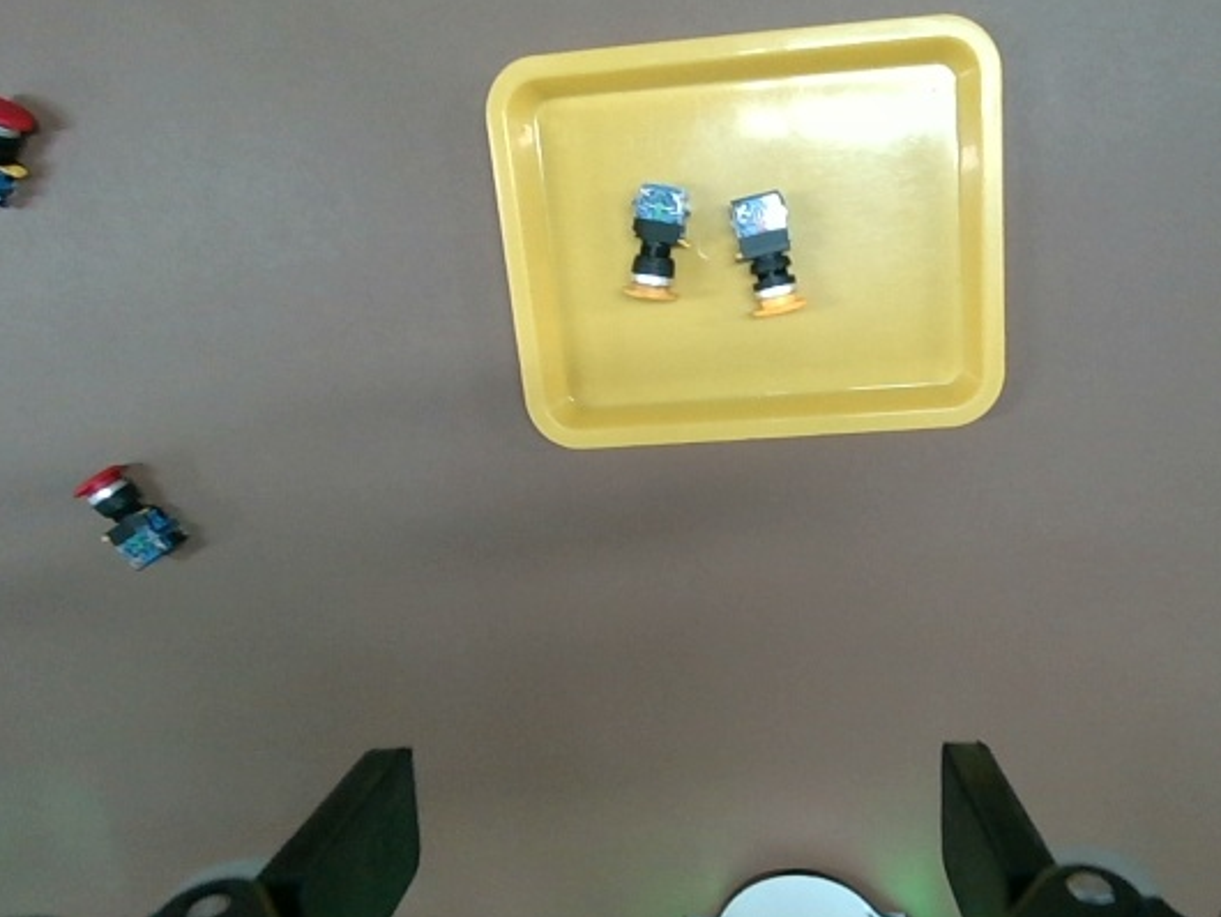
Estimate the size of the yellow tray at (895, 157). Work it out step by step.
Real size ≈ 33.4 cm
Opposite edges: (504, 250), (1003, 217)
Size in the image = √((1003 − 504)² + (250 − 217)²) = 500 px
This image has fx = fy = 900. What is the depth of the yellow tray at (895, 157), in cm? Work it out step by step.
Distance = focal length × real size ÷ size in the image = 900 × 33.4 ÷ 500 = 60.1 cm
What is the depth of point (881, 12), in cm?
57.5
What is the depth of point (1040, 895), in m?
0.105
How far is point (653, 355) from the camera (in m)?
0.647
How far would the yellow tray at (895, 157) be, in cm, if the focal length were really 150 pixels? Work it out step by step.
Distance = focal length × real size ÷ size in the image = 150 × 33.4 ÷ 500 = 10.0 cm
